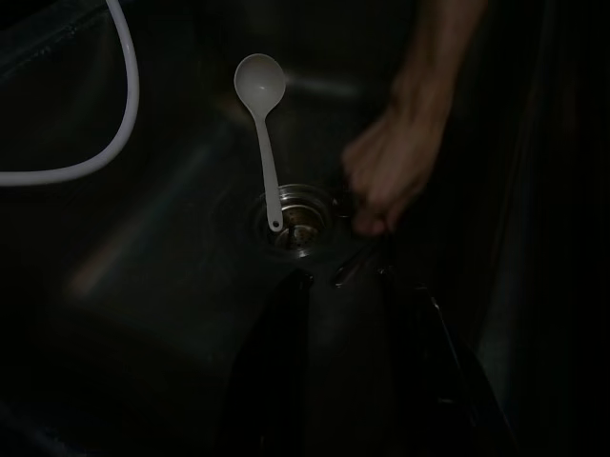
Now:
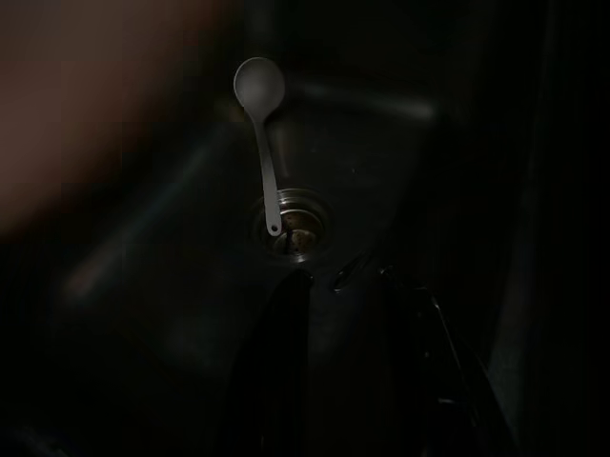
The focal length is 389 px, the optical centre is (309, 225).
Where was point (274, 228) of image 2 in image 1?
[275, 224]
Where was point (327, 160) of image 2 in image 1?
[328, 155]
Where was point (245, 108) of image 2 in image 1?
[245, 104]
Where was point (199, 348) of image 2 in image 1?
[201, 344]
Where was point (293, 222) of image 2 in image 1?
[294, 217]
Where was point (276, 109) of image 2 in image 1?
[277, 106]
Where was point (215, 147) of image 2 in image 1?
[216, 143]
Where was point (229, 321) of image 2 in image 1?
[231, 316]
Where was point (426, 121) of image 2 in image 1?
hidden
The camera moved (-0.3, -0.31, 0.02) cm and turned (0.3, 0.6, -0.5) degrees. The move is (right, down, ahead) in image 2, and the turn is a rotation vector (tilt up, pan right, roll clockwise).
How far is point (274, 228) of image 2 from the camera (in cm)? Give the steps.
In image 1: (275, 224)
Lens distortion: small
With the camera's turn undone = (275, 224) rotated by (-0.3, -0.6, 0.5) degrees = (271, 226)
Disparity in x = 271 − 274 = -3 px, too small to triangulate
Depth by eye ≈ 42.6 cm
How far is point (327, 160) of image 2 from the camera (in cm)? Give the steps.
In image 1: (328, 155)
Lens distortion: small
With the camera's turn undone = (328, 155) rotated by (-0.3, -0.6, 0.5) degrees = (325, 157)
Disparity in y = 157 − 160 = -3 px, too small to triangulate
Depth by eye ≈ 48.1 cm
